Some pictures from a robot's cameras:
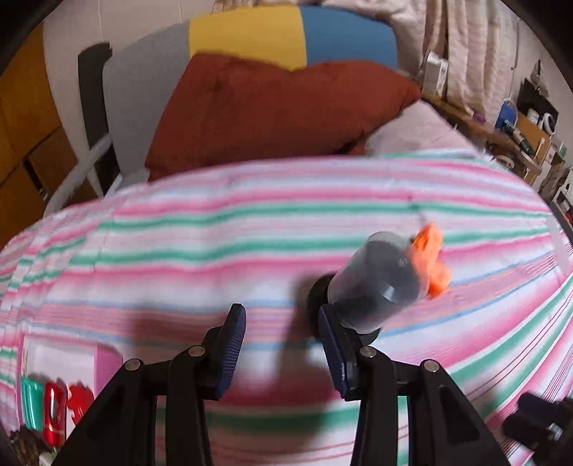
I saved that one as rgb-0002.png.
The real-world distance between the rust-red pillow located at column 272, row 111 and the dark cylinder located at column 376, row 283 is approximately 306 millimetres.
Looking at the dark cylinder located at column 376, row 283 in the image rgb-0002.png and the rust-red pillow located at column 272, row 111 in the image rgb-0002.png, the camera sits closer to the dark cylinder.
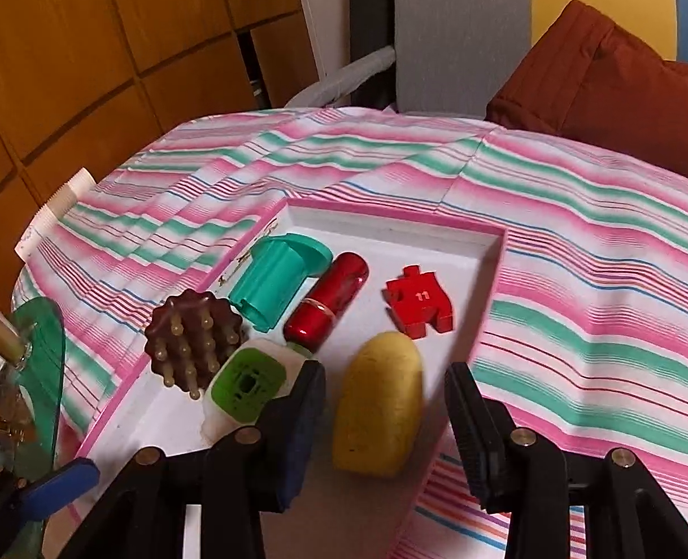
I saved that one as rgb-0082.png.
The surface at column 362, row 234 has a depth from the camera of 267 millimetres.
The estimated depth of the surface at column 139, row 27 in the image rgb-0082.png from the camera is 616 millimetres.
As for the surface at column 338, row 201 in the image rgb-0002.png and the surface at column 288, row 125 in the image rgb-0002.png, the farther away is the surface at column 288, row 125 in the image rgb-0002.png.
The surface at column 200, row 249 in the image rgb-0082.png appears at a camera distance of 319 millimetres.
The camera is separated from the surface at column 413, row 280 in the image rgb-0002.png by 92 millimetres.
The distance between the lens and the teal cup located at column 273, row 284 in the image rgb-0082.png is 219 millimetres.
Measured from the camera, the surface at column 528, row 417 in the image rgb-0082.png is 151 millimetres away.
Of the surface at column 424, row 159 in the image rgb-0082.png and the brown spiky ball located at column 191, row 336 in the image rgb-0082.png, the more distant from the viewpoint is the surface at column 424, row 159 in the image rgb-0082.png.
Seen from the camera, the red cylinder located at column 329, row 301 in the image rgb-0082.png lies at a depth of 207 millimetres.
